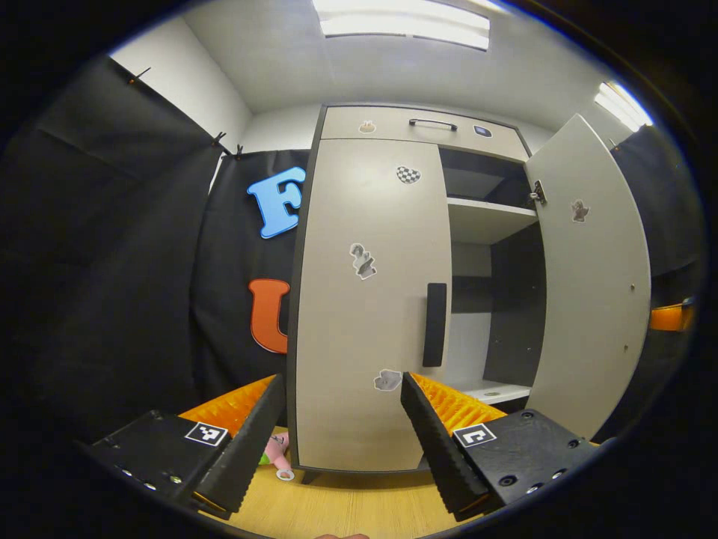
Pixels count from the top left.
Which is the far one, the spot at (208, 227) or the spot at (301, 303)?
spot at (208, 227)
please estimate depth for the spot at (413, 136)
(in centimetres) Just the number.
43.2
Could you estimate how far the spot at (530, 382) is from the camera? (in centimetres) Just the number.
37.0
